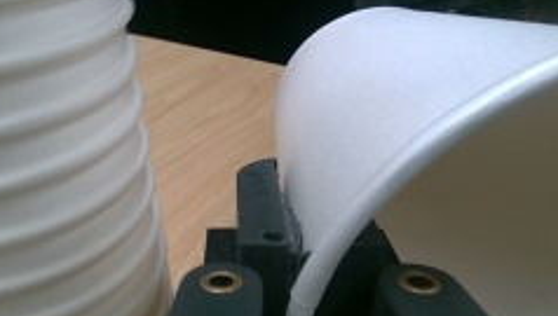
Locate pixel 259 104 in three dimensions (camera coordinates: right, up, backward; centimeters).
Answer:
(-2.0, 5.1, -48.6)

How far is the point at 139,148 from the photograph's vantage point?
0.15 meters

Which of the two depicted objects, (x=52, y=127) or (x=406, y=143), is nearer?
(x=406, y=143)

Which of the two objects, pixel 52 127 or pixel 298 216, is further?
pixel 52 127

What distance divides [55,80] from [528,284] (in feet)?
0.48

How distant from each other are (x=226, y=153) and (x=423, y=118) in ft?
1.12

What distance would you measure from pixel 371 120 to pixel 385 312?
0.03 m

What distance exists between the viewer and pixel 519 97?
7.0 cm

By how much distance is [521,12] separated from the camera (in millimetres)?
239

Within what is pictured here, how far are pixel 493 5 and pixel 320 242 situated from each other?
0.665 ft

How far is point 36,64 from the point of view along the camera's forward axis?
10.5 centimetres

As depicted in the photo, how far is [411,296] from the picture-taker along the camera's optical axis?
0.233ft

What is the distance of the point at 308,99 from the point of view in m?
0.13

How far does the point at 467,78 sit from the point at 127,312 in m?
0.12

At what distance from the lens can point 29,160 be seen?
112 mm

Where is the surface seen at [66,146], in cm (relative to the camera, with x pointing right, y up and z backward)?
(-5.1, 0.3, -11.7)

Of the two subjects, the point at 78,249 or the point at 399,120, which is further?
the point at 78,249

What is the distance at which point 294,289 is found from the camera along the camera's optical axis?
0.08m

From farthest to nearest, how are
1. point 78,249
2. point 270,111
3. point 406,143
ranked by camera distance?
point 270,111 → point 78,249 → point 406,143

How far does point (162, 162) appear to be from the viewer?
0.40m

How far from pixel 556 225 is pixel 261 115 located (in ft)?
1.10

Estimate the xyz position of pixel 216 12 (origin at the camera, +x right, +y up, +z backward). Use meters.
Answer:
(-0.165, 0.381, -1.332)

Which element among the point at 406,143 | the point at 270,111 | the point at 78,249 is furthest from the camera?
the point at 270,111
